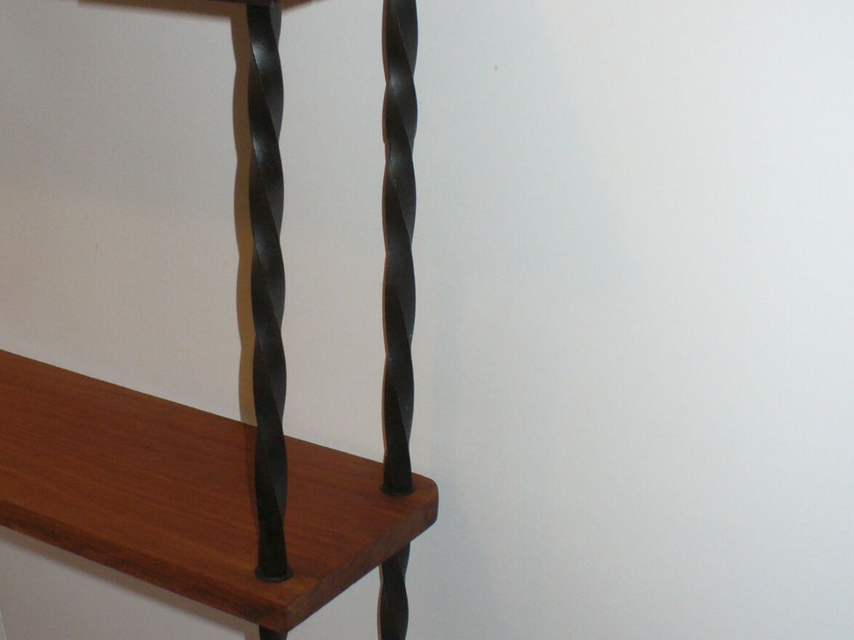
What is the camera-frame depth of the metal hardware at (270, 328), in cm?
79.5
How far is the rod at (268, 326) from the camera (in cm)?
79.5
